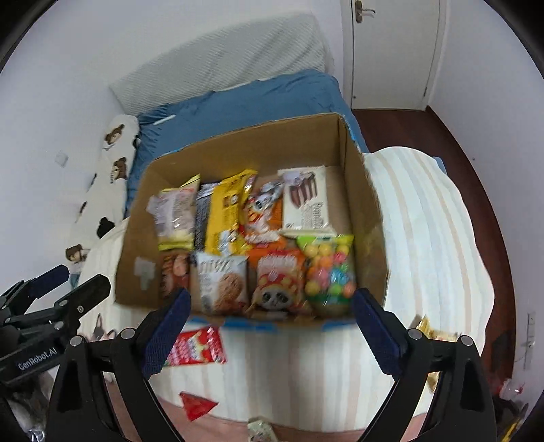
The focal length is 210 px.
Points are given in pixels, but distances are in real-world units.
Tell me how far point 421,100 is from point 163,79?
205.3 centimetres

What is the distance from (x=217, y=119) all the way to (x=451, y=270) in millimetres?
1165

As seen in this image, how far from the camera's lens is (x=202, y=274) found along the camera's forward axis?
300 millimetres

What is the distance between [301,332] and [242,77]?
1397mm

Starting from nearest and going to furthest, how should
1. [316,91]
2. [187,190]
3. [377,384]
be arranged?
1. [377,384]
2. [187,190]
3. [316,91]

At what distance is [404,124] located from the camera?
1320mm

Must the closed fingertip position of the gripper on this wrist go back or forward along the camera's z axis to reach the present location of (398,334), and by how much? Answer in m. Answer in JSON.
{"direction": "back", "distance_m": 0.061}

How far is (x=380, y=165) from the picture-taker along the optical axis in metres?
0.33

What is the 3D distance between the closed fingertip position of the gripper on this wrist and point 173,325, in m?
0.07

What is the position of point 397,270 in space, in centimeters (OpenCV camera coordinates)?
(18.6, 6.4, 26.8)

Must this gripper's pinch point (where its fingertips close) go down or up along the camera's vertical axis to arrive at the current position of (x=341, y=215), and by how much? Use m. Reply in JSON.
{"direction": "up", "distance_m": 0.053}

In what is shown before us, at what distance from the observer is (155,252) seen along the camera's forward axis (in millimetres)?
326

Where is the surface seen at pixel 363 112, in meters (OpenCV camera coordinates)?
(0.745, -0.937, 1.430)

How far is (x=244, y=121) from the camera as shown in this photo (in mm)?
970

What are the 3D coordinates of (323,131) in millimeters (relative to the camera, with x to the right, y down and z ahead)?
(75, -137, 278)

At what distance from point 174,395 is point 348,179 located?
0.48 meters

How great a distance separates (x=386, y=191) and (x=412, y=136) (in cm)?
146.8

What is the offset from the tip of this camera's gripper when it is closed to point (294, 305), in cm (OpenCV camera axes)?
(2.7, 6.1, 12.2)

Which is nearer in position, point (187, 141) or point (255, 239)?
point (255, 239)

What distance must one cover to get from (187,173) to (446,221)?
18.50 inches

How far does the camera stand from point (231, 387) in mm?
271

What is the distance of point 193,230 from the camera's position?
327 mm

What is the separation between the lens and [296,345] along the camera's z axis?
27.1 centimetres

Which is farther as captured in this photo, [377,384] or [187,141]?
[187,141]

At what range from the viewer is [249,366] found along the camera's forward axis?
0.903ft

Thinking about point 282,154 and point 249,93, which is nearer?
point 282,154

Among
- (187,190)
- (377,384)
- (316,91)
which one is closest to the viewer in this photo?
(377,384)
